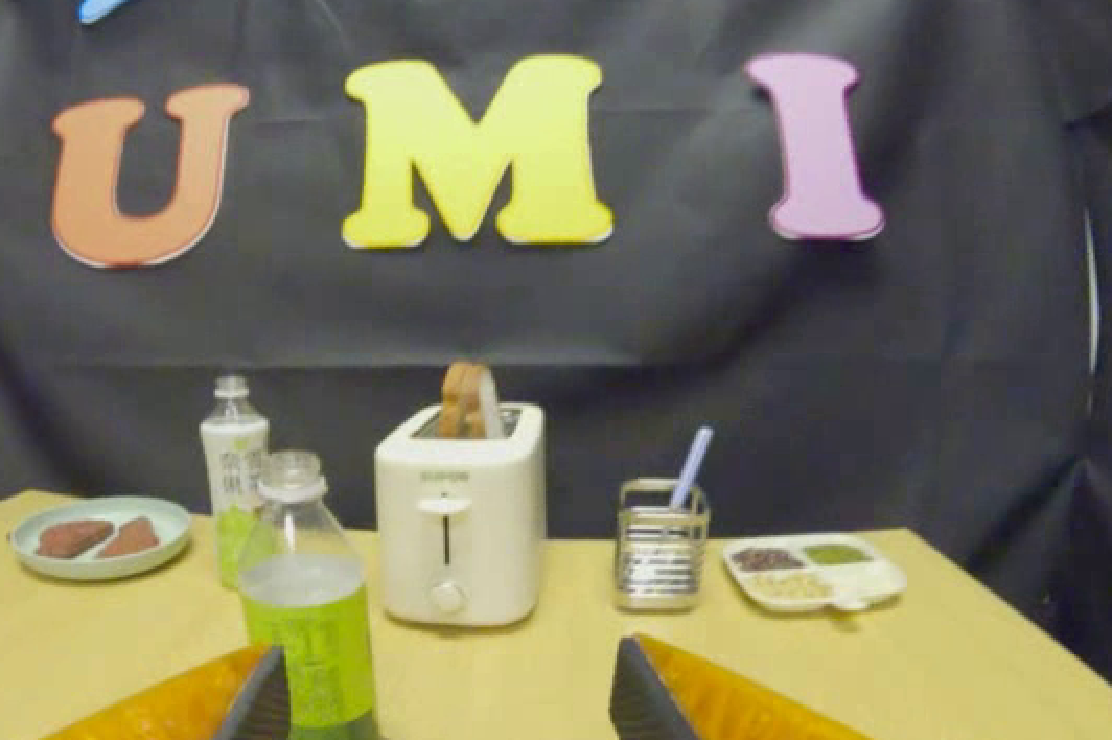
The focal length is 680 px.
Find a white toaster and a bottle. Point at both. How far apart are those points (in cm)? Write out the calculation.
White toaster: at (462, 492), depth ≈ 48.9 cm
Bottle: at (304, 571), depth ≈ 27.8 cm
Gap across the image ≈ 7.1 cm
Depth gap = 48.9 - 27.8 = 21.1 cm
Distance = sqrt(gap across the image^2 + depth gap^2) = sqrt(7.1^2 + 21.1^2) = 22.3 cm
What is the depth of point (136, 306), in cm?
81.2
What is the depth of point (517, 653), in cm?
45.2
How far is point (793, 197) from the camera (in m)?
0.70
